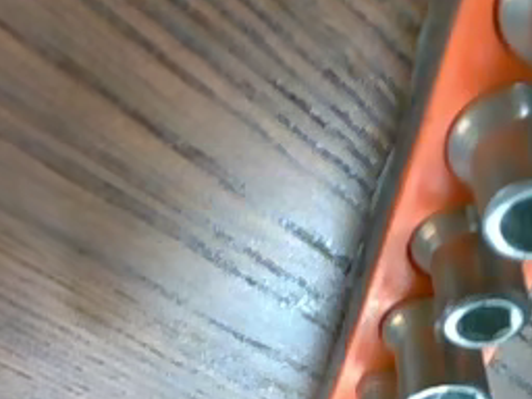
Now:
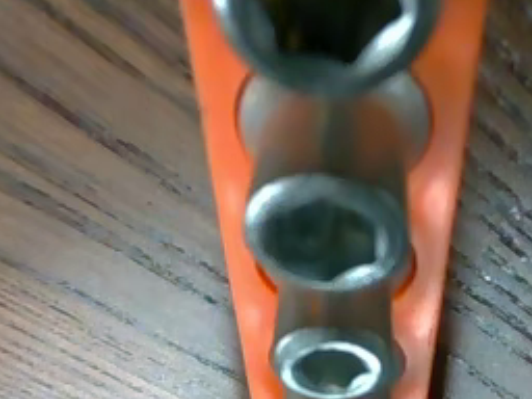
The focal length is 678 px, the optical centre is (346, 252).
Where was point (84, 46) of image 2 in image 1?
[171, 74]
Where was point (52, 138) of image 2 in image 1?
[136, 146]
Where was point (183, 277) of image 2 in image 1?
[231, 261]
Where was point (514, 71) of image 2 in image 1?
hidden
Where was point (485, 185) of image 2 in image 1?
hidden
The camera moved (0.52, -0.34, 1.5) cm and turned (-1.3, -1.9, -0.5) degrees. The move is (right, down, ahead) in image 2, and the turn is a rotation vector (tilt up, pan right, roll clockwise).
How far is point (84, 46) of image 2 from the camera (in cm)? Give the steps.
Match in image 1: (171, 74)
Lens distortion: small
Corrected for the turn = (171, 74) rotated by (1.3, 1.9, 0.5) degrees = (195, 58)
Disparity in x = 195 - 84 = 111 px
Pixels from centre = 195 - 346 = -151 px
Depth = (focal length * move right - pixels from centre * move ahead) / disparity = (678 * 0.52 - (-151) * 1.5) / 111 = (352.56 - (-226.5)) / 111 = 579.06 / 111 = 5.2 cm
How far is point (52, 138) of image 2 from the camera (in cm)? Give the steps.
Match in image 1: (136, 146)
Lens distortion: small
Corrected for the turn = (136, 146) rotated by (1.3, 1.9, 0.5) degrees = (161, 130)
Disparity in x = 161 - 52 = 109 px
Pixels from centre = 161 - 346 = -185 px
Depth = (focal length * move right - pixels from centre * move ahead) / disparity = (678 * 0.52 - (-185) * 1.5) / 109 = (352.56 - (-277.5)) / 109 = 630.06 / 109 = 5.8 cm
